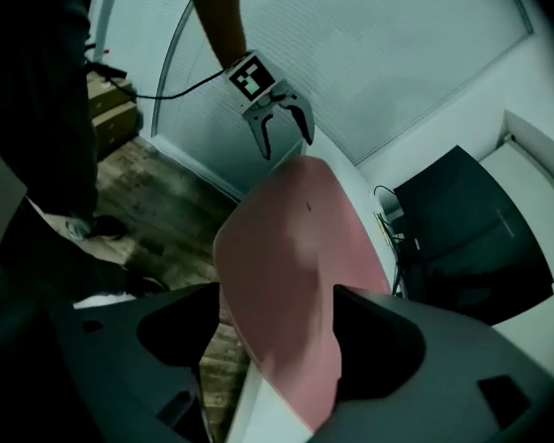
For the log: distance between pixel (345, 109) and pixel (214, 212)?
A. 0.472 m
B. 2.061 m
C. 0.986 m
D. 4.307 m
=> C
How much more remote from the camera is pixel (214, 212) than pixel (345, 109)?
A. 0.317 m
B. 0.468 m
C. 0.215 m
=> B
Depth comparison between pixel (202, 177) and pixel (344, 95): which is farther?
A. pixel (202, 177)
B. pixel (344, 95)
=> A
Please report the distance between the lens and pixel (147, 221).
A. 1.376 m
B. 0.707 m
=> B
distance from camera to pixel (183, 233)?
A. 1.226 m
B. 1.826 m
C. 0.823 m
D. 2.719 m
=> C
What depth does the camera see pixel (220, 188) at?
A. 2.827 m
B. 0.671 m
C. 1.084 m
D. 1.750 m
=> C
